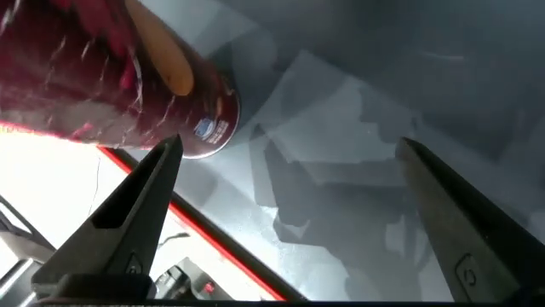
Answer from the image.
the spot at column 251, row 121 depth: 21.5 centimetres
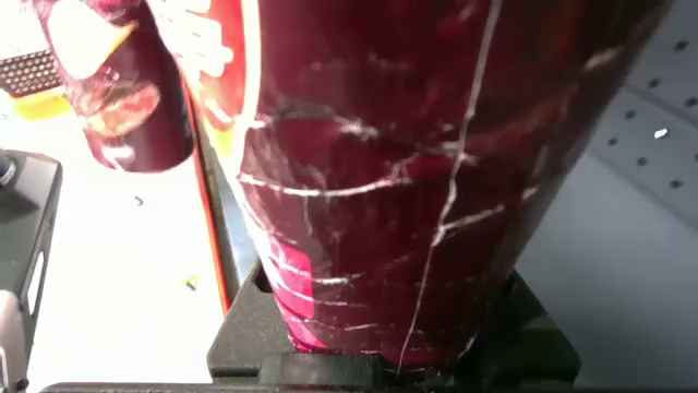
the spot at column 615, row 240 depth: 24.4 centimetres
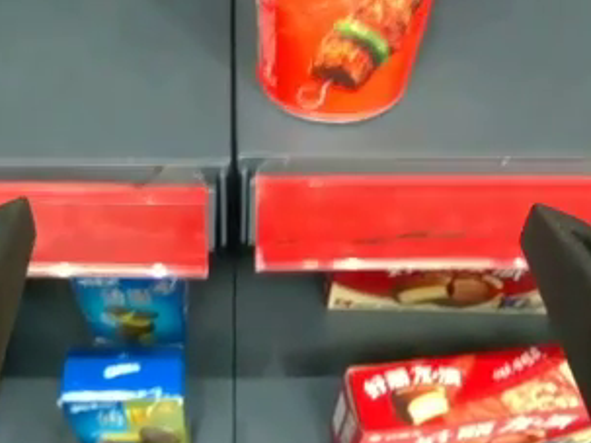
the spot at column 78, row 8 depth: 31.9 centimetres
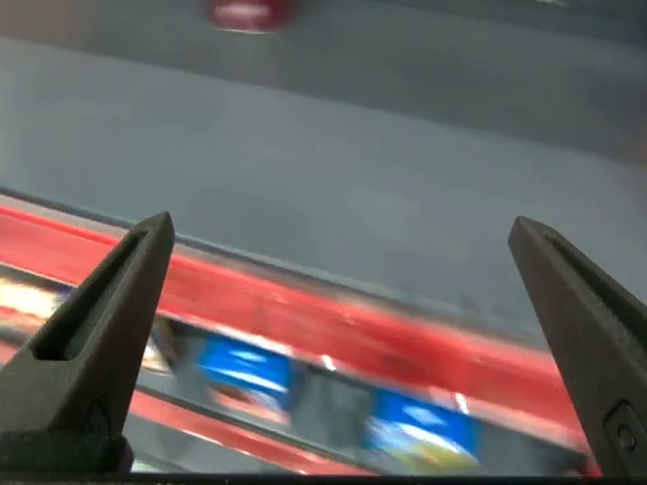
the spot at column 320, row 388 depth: 57.8 centimetres
